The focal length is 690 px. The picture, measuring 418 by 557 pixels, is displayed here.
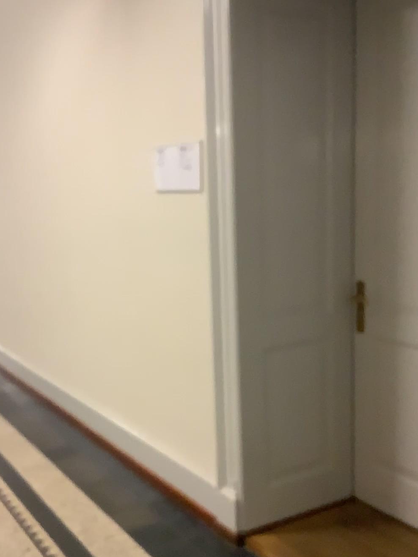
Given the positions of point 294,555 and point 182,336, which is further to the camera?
point 182,336

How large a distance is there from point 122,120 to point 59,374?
2.05 metres

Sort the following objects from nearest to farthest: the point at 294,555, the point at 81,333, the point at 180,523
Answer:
the point at 294,555 < the point at 180,523 < the point at 81,333

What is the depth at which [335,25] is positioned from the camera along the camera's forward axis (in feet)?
9.76

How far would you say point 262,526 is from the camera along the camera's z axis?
118 inches

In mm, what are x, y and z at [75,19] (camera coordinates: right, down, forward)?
(-780, -1512, 4023)

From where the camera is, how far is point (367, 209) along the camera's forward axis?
9.97 feet

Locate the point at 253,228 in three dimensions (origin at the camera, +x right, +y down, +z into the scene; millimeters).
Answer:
(179, -203, 2811)

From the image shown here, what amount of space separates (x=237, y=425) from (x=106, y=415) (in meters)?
1.49

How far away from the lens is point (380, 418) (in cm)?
308

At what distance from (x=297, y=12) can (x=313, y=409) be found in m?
1.70

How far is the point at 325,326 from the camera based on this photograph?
3.12 meters

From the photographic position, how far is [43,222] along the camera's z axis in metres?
4.84

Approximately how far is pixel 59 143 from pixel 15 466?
80.9 inches

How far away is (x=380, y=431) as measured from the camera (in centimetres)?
309

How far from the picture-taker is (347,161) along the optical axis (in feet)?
10.2

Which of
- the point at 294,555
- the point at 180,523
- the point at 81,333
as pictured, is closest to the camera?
the point at 294,555

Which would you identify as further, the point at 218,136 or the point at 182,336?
the point at 182,336

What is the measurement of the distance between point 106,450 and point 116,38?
233 centimetres

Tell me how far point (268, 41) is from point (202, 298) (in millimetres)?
1108

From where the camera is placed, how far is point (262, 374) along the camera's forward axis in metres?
2.91

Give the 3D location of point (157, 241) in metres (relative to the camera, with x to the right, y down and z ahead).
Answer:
(-0.25, -0.18, 3.41)
